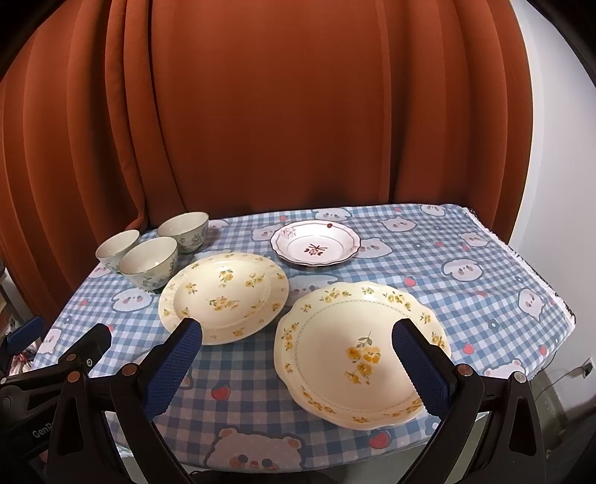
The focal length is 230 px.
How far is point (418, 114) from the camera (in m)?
0.495
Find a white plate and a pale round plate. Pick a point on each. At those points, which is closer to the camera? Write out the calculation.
White plate: at (309, 242), depth ≈ 48.4 cm
Pale round plate: at (234, 293), depth ≈ 36.2 cm
Depths: 36.2 < 48.4
Closer to the camera: pale round plate
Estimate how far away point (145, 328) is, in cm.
29.7
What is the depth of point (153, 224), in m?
0.609
